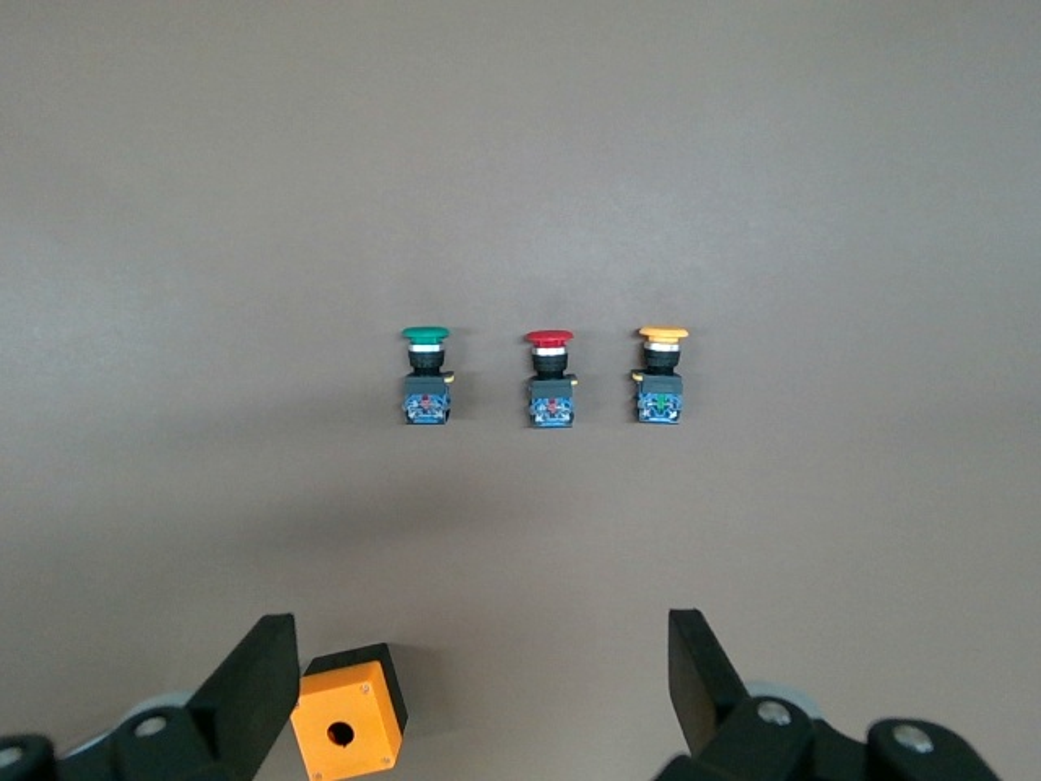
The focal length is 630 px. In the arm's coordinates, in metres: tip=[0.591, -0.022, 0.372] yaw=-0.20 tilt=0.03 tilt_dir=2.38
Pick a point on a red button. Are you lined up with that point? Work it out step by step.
Red button: at (540, 337)
Going straight down, the gripper lands at: (519, 419)
Offset right in the image ≈ 0.018 m
Offset up in the image ≈ 0.070 m
Image right, in the arm's axes = (cos(yaw), sin(yaw)) = (cos(-0.20), sin(-0.20)) = (0.980, -0.199)
Image up, in the arm's axes = (-sin(yaw), cos(yaw)) = (0.199, 0.980)
Move = offset right * image right + offset up * image up = 0.018 * (0.980, -0.199) + 0.070 * (0.199, 0.980) = (0.032, 0.065) m
Target = tip + move = (0.591, -0.022) + (0.032, 0.065) = (0.623, 0.043) m
Length of the move = sqrt(0.032^2 + 0.065^2) = 0.072 m
Lined up (within 0.02 m)? 0.072 >= 0.02, so no
